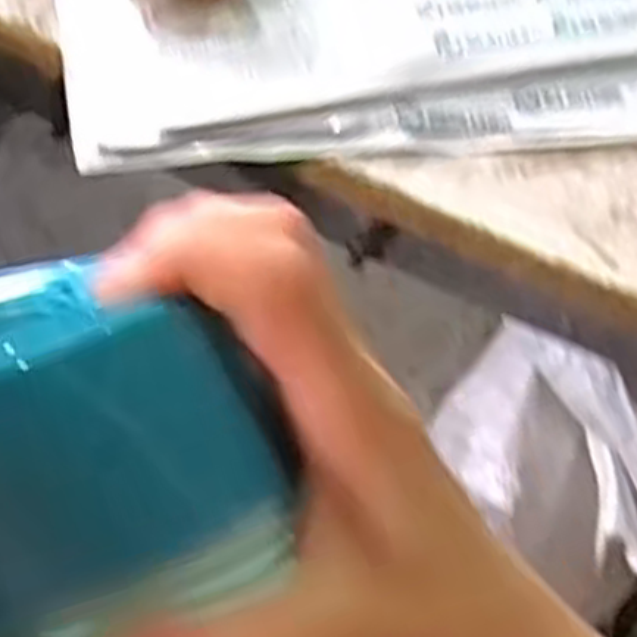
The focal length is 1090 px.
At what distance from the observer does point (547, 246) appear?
0.45m

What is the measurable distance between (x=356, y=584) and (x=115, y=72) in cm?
27.1

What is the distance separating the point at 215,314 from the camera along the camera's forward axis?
0.22m

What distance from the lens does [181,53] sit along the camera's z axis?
439 millimetres

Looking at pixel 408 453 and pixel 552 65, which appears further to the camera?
pixel 552 65

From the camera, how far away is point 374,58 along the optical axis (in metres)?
0.46

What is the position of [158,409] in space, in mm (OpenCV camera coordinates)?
(-34, 19, 228)

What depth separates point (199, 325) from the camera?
0.22 m

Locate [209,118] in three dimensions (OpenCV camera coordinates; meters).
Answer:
(-0.044, -0.080, 0.432)

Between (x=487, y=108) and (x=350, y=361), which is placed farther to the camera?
(x=487, y=108)

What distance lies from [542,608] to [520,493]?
0.30 meters

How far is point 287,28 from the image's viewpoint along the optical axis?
46.1 centimetres

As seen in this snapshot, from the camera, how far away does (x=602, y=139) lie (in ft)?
1.59

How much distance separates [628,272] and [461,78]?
10.6cm

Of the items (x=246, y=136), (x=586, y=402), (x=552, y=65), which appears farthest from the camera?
(x=586, y=402)

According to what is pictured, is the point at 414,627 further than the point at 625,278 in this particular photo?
No

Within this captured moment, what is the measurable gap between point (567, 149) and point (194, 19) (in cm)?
16.7

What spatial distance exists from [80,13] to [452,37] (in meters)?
0.16

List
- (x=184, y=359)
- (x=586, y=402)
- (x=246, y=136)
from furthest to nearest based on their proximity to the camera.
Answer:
(x=586, y=402) > (x=246, y=136) > (x=184, y=359)

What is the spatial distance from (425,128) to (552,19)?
8.4 centimetres

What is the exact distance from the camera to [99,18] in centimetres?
43.8

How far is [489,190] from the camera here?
45.6 cm

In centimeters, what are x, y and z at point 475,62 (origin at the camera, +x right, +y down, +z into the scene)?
(6.6, -10.9, 47.7)
